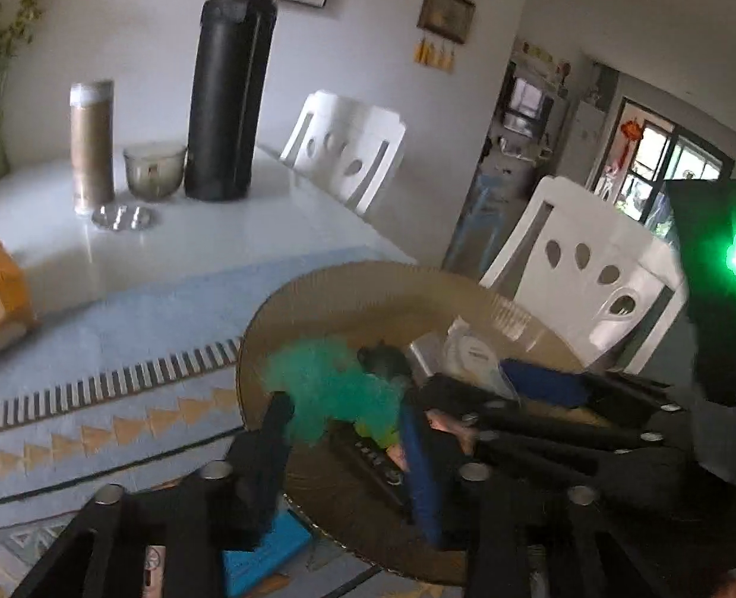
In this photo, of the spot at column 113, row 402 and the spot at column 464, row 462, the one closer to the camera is the spot at column 464, row 462.
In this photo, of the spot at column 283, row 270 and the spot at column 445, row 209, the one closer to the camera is the spot at column 283, row 270.
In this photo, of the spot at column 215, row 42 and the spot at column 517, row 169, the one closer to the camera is the spot at column 215, row 42.
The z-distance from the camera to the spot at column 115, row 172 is 0.512 metres.
